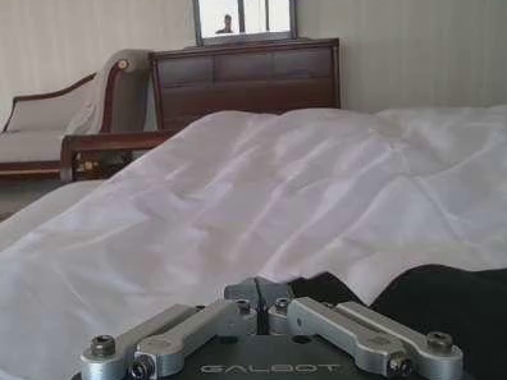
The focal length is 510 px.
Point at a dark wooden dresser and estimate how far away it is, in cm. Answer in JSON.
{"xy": [274, 74], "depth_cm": 298.8}
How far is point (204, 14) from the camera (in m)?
3.36
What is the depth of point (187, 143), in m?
1.09
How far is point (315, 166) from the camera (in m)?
0.83
